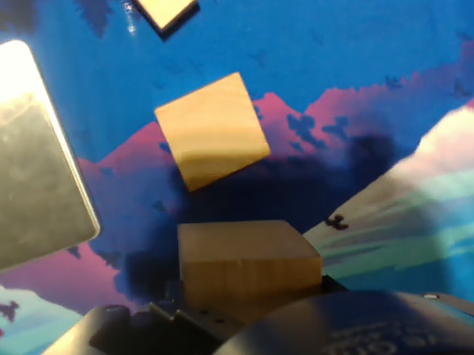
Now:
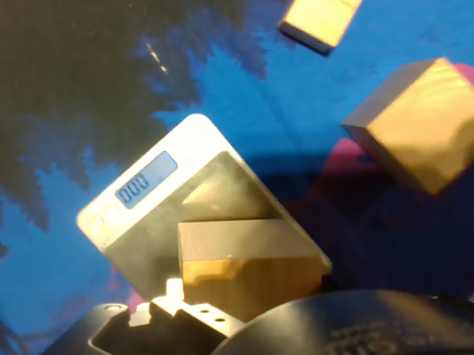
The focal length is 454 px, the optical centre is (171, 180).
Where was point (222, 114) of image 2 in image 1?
[50, 54]
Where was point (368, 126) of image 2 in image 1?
[157, 110]
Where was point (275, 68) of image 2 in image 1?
[114, 32]
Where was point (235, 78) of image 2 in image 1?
[74, 26]
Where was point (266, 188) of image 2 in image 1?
[66, 140]
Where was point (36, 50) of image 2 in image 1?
out of view
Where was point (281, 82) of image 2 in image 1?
[115, 48]
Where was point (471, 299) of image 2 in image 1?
hidden
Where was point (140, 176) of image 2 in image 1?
out of view
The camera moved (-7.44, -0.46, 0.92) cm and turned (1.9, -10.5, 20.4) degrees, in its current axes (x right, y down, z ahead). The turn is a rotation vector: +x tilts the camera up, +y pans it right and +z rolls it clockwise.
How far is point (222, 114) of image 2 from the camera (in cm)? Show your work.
Match in image 1: (50, 54)
Lens distortion: small
With the camera's turn undone = (50, 54) rotated by (-1.9, 10.5, -20.4) degrees = (103, 108)
Disparity in x = 103 - 222 = -119 px
Pixels from centre = 103 - 171 = -68 px
Depth = (focal length * move right - pixels from centre * move ahead) / disparity = (454 * (-7.44) - (-68) * 0.92) / (-119) = (-3377.76 - (-62.56)) / (-119) = -3315.2 / (-119) = 27.9 cm
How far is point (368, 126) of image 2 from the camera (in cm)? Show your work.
Match in image 1: (157, 110)
Lens distortion: small
With the camera's turn undone = (157, 110) rotated by (-1.9, 10.5, -20.4) degrees = (218, 119)
Disparity in x = 218 - 368 = -150 px
Pixels from centre = 218 - 171 = 47 px
Depth = (focal length * move right - pixels from centre * move ahead) / disparity = (454 * (-7.44) - 47 * 0.92) / (-150) = (-3377.76 - 43.24) / (-150) = -3421 / (-150) = 22.8 cm
